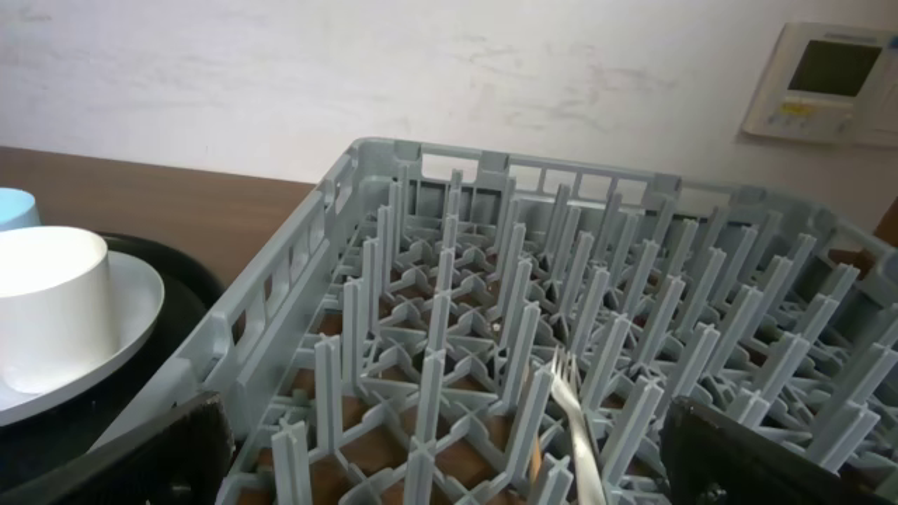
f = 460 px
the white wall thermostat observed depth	52 cm
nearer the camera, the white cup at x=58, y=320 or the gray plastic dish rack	The white cup
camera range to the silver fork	33 cm
